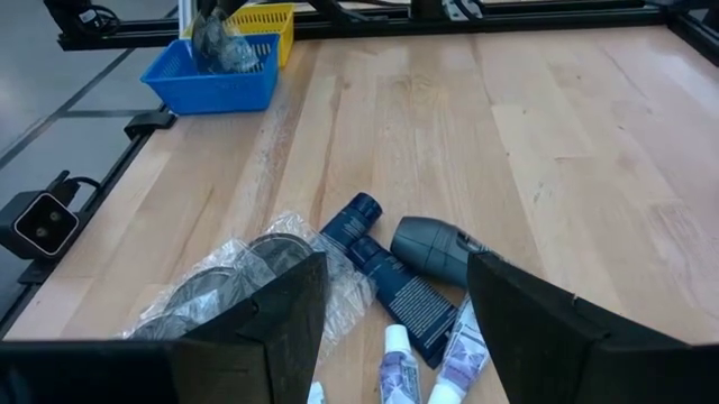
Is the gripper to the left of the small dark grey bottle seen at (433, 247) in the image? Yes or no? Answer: yes
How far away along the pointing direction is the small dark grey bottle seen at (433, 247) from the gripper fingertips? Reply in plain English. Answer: Ignoring sideways offset, the small dark grey bottle seen at (433, 247) is ahead of the fingertips along the gripper's axis by 13.7 cm.
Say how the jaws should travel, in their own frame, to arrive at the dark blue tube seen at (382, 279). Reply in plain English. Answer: Using the gripper's own axes, the move from the fingertips to the dark blue tube seen at (382, 279) is 0.4 cm right, 9.0 cm down and 13.5 cm forward.
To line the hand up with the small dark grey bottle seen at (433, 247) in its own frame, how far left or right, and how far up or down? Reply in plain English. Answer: In the gripper's own frame, pointing the fingers straight at the small dark grey bottle seen at (433, 247) calls for a shift of 4.0 cm right and 6.4 cm down.
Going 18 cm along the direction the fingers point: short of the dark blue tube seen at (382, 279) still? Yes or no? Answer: no
